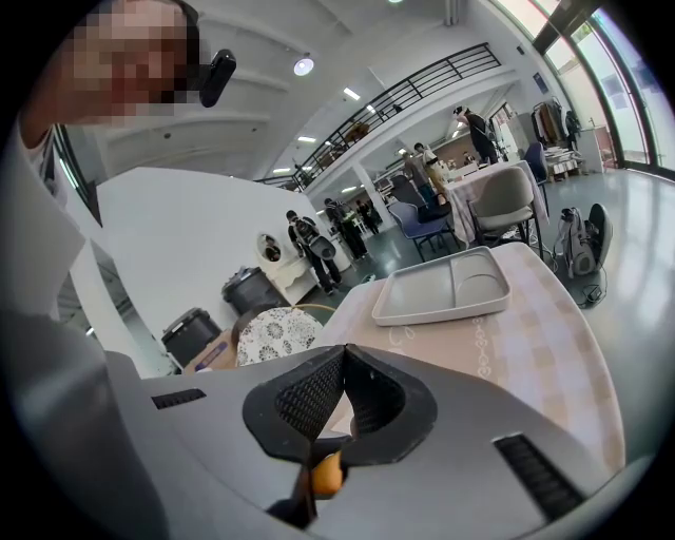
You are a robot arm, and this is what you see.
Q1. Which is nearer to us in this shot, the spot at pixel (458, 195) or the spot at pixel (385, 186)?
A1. the spot at pixel (458, 195)

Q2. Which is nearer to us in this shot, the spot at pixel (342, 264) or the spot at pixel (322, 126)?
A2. the spot at pixel (342, 264)

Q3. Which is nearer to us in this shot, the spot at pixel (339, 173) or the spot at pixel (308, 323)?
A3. the spot at pixel (308, 323)

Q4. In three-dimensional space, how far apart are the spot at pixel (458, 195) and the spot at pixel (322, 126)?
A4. about 642 cm

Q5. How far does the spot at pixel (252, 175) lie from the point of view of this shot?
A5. about 557 cm

